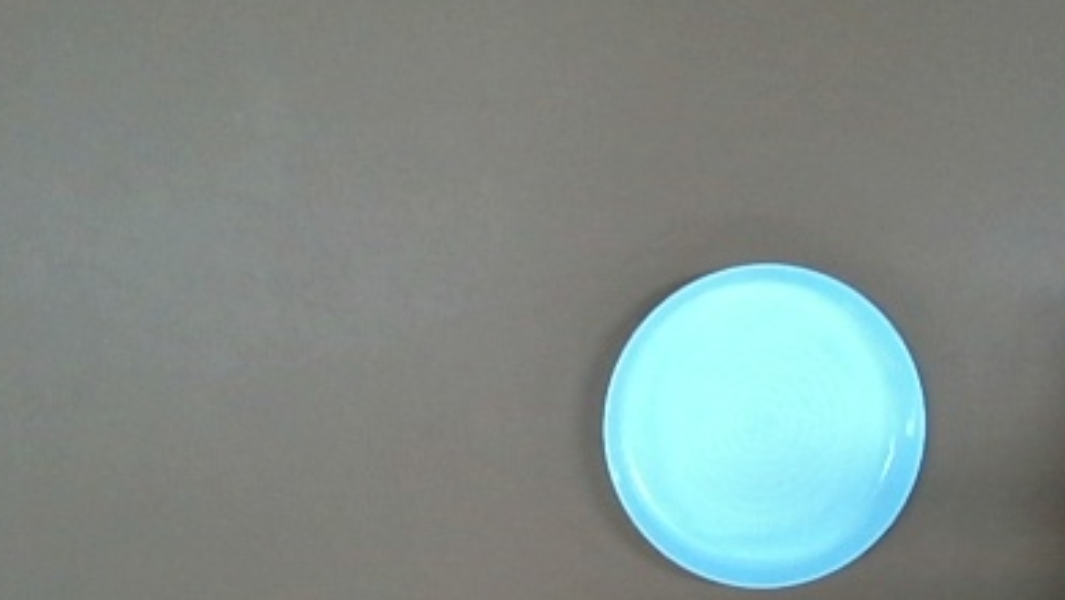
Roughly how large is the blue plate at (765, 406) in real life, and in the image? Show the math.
True size ≈ 18.6 cm
Edges: (650, 541), (878, 312)
Size in pixels = √((878 − 650)² + (541 − 312)²) = 323 px
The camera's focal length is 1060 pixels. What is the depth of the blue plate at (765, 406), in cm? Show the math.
Distance from the camera = focal length × true size ÷ size in pixels = 1060 × 18.6 ÷ 323 = 61.0 cm
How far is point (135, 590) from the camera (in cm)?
61.0
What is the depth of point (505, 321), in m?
0.61
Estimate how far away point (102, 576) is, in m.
0.61
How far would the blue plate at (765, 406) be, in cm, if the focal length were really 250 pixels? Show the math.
Distance from the camera = focal length × true size ÷ size in pixels = 250 × 18.6 ÷ 323 = 14.4 cm
